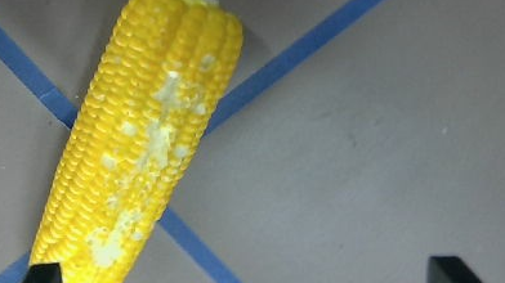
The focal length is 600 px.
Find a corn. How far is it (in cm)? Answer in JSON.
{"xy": [171, 53], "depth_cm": 22.7}
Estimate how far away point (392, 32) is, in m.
0.280
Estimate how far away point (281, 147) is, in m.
0.290
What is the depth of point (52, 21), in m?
0.266
